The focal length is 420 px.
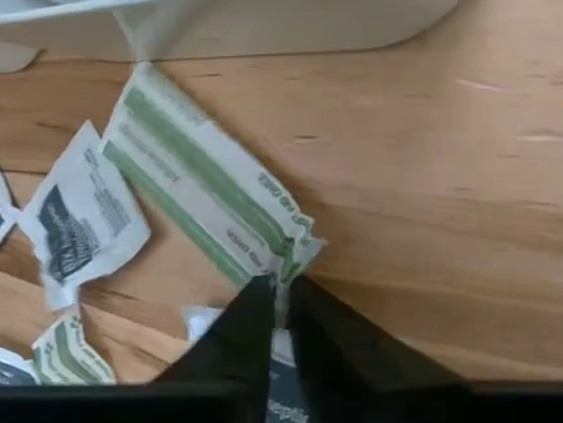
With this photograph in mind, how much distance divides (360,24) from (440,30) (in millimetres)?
14

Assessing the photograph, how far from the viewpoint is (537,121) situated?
0.248 feet

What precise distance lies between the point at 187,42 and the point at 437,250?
0.070m

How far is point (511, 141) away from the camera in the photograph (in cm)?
7.7

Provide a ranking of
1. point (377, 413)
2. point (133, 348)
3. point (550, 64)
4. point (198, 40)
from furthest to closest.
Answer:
point (133, 348) → point (198, 40) → point (550, 64) → point (377, 413)

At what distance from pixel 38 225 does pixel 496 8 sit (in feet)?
0.450

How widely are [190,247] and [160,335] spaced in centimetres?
2.8

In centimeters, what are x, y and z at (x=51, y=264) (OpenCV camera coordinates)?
(-7.6, 1.8, 13.2)

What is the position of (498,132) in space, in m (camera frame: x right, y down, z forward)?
(0.038, -0.014, 0.078)

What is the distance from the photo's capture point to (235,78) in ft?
0.325

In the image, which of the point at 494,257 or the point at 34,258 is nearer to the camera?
the point at 494,257

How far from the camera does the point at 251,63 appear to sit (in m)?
0.097

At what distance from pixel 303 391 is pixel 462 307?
36 mm

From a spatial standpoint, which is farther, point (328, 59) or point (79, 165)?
point (79, 165)

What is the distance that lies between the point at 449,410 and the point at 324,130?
63mm

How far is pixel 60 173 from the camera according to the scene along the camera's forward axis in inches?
5.02

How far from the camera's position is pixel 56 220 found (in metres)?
0.129

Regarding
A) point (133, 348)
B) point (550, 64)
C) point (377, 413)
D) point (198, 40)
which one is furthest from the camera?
point (133, 348)

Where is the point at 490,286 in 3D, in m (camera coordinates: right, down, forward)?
(0.038, 0.014, 0.080)

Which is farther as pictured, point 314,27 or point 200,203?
point 200,203

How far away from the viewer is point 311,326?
82 mm

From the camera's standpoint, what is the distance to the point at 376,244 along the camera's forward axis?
0.287ft

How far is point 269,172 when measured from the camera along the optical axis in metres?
0.097
